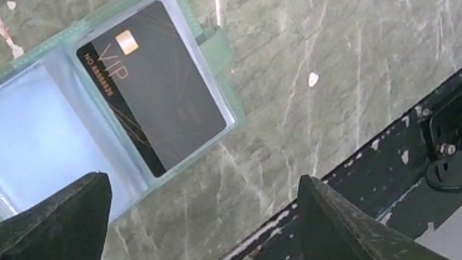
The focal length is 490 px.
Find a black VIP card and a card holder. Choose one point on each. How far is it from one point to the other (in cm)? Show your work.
Black VIP card: pixel (141, 66), depth ~ 26.4 cm
Card holder: pixel (125, 95), depth ~ 26.2 cm
Offset across the image ~ 1.8 cm
Depth offset = 26.4 - 26.2 = 0.2 cm
Distance = sqrt(offset across the image**2 + depth offset**2) = sqrt(1.8**2 + 0.2**2) = 1.8 cm
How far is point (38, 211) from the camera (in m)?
0.108
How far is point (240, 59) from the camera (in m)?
0.314
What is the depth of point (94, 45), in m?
0.249
